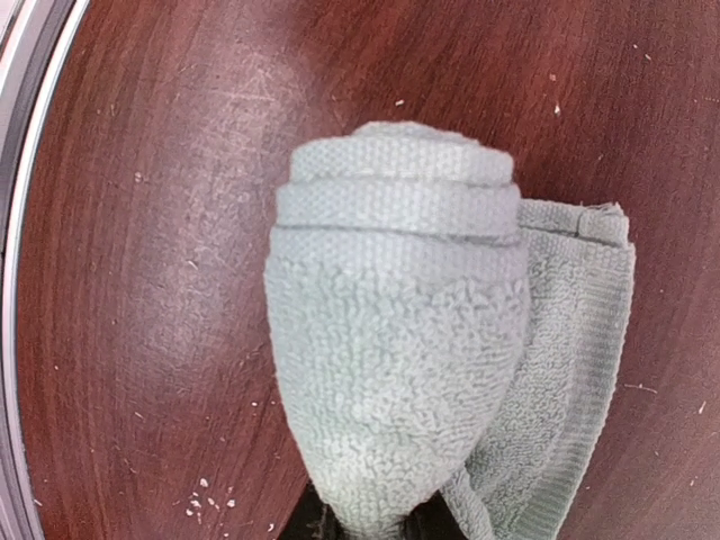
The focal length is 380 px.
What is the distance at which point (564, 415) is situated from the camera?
94 mm

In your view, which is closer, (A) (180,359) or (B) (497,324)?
(B) (497,324)

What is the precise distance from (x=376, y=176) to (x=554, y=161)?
0.07 meters

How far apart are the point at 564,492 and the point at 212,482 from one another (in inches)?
4.87

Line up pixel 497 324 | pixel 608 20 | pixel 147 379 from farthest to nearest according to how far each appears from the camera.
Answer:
pixel 147 379, pixel 608 20, pixel 497 324

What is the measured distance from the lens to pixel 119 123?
0.327ft

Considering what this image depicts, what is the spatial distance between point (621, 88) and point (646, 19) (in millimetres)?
33

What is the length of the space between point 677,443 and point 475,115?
0.15 m

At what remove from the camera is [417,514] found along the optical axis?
0.06 metres

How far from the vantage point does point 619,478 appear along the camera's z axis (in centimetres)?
11.3

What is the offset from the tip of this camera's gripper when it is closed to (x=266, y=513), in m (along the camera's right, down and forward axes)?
(-0.039, 0.039, 0.029)

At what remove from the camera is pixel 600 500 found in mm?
115

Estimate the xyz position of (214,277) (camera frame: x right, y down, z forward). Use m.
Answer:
(-0.044, 0.003, 0.106)

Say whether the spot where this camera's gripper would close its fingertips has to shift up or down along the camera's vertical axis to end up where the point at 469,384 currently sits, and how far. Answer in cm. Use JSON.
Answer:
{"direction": "up", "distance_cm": 3.6}

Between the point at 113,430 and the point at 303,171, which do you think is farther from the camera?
the point at 113,430

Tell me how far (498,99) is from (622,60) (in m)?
0.05

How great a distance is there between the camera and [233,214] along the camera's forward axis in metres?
0.10

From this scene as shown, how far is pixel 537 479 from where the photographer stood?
0.10 m

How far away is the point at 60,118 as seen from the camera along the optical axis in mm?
100

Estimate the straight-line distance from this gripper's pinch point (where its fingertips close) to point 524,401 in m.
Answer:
0.05

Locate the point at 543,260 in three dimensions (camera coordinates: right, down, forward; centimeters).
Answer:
(4.5, -0.2, 9.0)

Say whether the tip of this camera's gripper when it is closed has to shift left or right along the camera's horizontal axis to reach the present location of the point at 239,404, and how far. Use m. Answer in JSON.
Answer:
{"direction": "left", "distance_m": 0.042}

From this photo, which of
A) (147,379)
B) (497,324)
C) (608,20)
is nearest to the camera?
(497,324)

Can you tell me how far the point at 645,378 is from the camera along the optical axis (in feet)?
0.35

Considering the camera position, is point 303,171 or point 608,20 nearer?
point 303,171

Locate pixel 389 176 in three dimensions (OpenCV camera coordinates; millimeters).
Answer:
(4, -14, 58)

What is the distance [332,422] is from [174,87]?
10.3 cm
